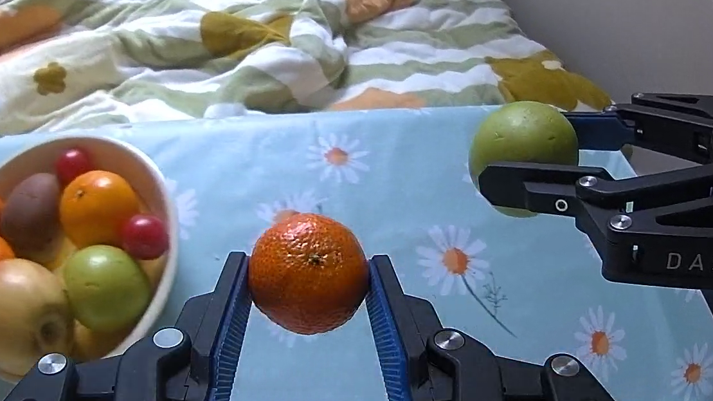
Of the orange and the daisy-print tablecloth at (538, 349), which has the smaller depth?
orange

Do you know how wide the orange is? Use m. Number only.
0.035

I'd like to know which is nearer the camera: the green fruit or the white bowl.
green fruit

